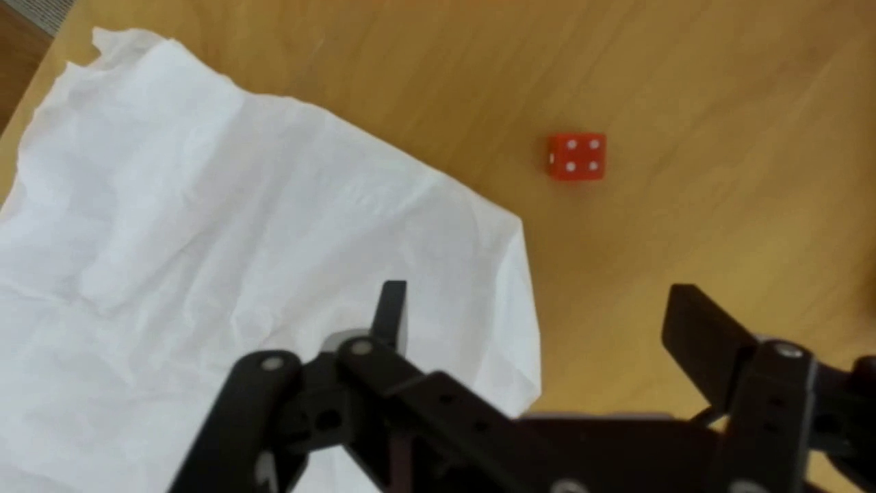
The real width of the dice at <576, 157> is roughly 1.8 cm.
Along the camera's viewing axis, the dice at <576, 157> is 16.5 cm out.
